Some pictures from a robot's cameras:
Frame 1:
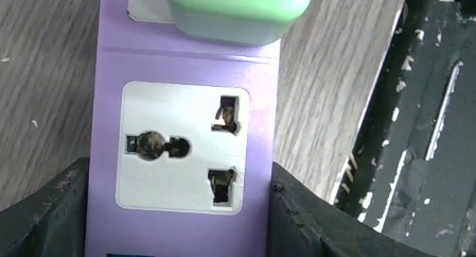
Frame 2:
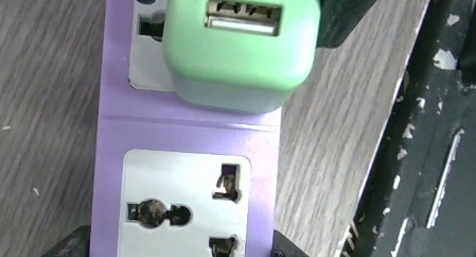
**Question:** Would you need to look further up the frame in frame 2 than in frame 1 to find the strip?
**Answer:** no

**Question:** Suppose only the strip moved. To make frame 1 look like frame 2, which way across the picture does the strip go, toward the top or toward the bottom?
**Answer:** toward the bottom

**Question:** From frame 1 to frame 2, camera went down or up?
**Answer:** up

